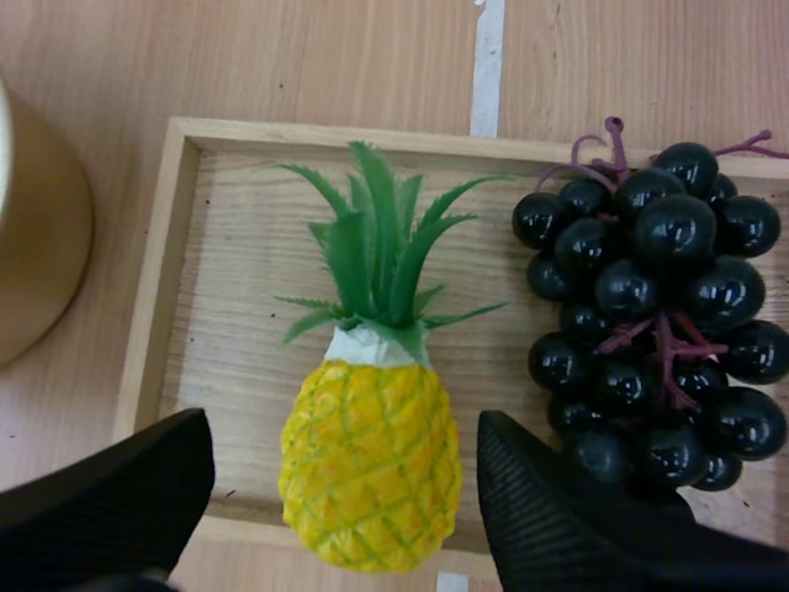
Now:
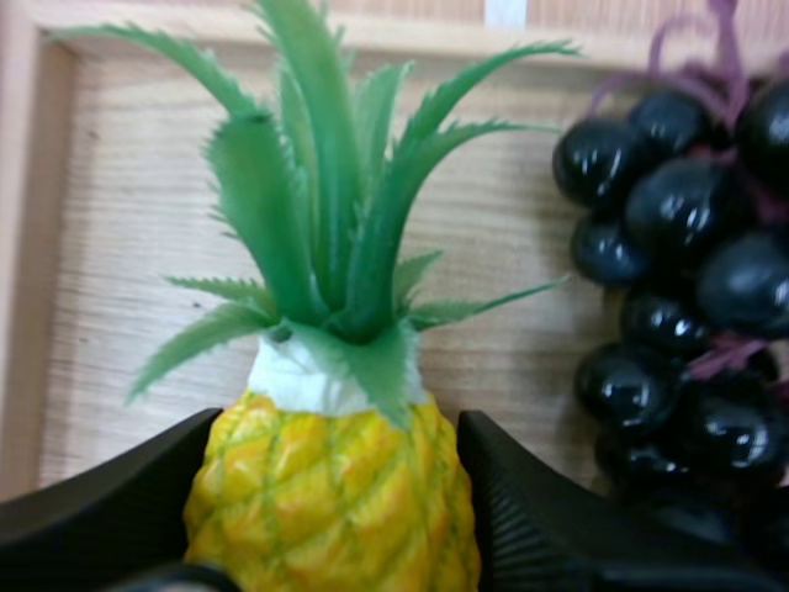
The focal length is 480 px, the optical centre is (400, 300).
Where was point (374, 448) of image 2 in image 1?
[402, 385]
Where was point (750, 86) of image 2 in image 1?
[629, 175]
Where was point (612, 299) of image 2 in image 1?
[555, 309]
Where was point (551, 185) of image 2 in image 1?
[513, 236]
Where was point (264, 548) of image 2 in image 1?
[340, 435]
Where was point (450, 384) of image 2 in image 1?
[448, 370]
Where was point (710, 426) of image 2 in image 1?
[609, 380]
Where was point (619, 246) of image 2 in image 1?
[555, 273]
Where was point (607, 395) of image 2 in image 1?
[547, 365]
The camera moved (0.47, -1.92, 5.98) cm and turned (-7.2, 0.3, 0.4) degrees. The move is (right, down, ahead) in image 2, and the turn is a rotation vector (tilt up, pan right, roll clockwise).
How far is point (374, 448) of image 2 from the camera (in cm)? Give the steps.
Match in image 1: (402, 385)
Lens distortion: small
With the camera's turn undone = (402, 385) rotated by (7.2, -0.3, -0.4) degrees = (400, 324)
Disparity in y = 324 − 448 = -124 px
Pixels from centre = 324 − 300 = 24 px
Depth = (focal length × move down − pixels from centre × move ahead) ÷ disparity = (480 × (-1.92) − 24 × 5.98) ÷ (-124) = (-921.6 − 143.52) ÷ (-124) = -1065.12 ÷ (-124) = 8.6 cm
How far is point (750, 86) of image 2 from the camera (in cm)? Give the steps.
Match in image 1: (629, 175)
Lens distortion: small
With the camera's turn undone = (629, 175) rotated by (7.2, -0.3, -0.4) degrees = (634, 107)
Disparity in x = 634 − 750 = -116 px
Pixels from centre = 634 − 400 = 234 px
Depth = (focal length × move right − pixels from centre × move ahead) ÷ disparity = (480 × 0.47 − 234 × 5.98) ÷ (-116) = (225.6 − 1399.32) ÷ (-116) = -1173.72 ÷ (-116) = 10.1 cm
